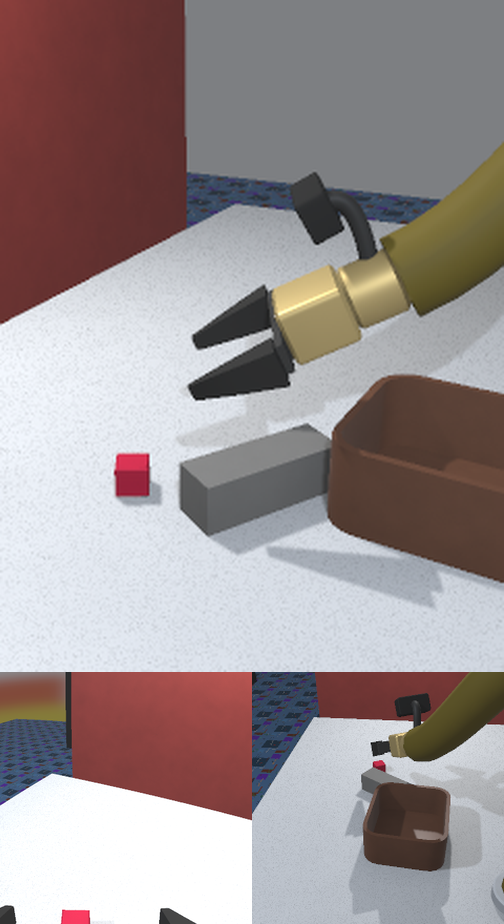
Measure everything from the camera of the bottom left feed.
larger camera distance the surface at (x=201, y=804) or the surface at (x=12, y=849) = surface at (x=201, y=804)
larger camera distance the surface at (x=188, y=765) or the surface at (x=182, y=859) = surface at (x=188, y=765)
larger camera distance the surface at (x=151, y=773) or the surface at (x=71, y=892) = surface at (x=151, y=773)
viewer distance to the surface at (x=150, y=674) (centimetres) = 47
